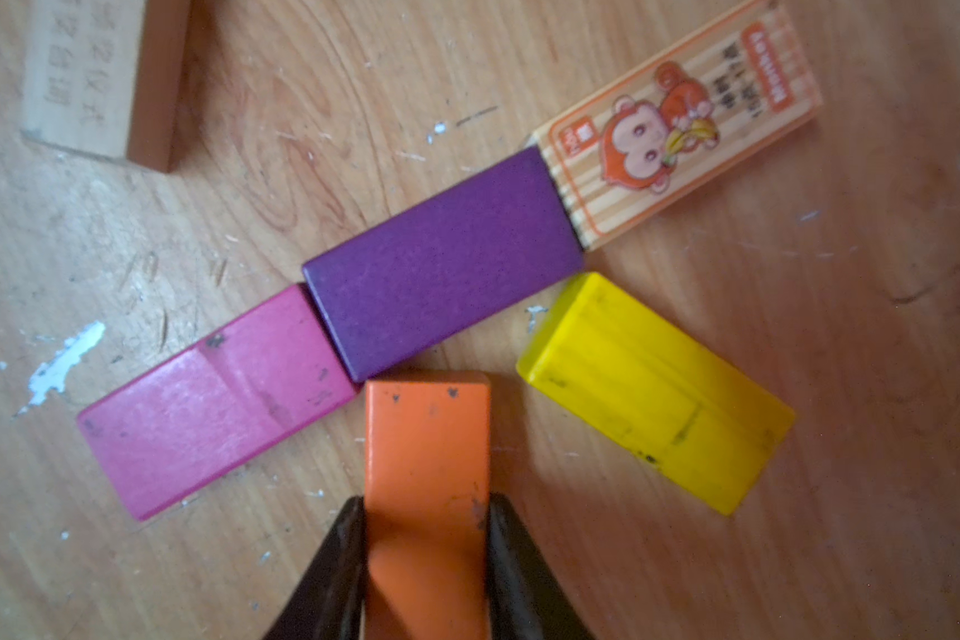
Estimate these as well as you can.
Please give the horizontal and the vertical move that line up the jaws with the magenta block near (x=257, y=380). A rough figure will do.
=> Shift 4 cm left and 3 cm up.
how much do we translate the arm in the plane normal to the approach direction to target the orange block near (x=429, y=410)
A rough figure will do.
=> 0 cm left and 3 cm up to line up with the orange block near (x=429, y=410).
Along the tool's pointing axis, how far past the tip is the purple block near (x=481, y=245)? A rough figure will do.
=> Approximately 2 cm.
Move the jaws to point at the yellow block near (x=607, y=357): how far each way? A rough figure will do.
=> Jog 4 cm right and 4 cm up.
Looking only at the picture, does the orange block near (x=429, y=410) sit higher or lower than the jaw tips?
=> In the picture, the orange block near (x=429, y=410) appears higher than the jaw tips.
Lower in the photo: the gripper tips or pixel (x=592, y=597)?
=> Pixel (x=592, y=597) is lower in the photo.
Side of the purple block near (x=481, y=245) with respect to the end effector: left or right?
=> Pretty sure it's right.
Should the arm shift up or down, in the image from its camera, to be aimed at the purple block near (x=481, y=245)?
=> Up, toward the purple block near (x=481, y=245).
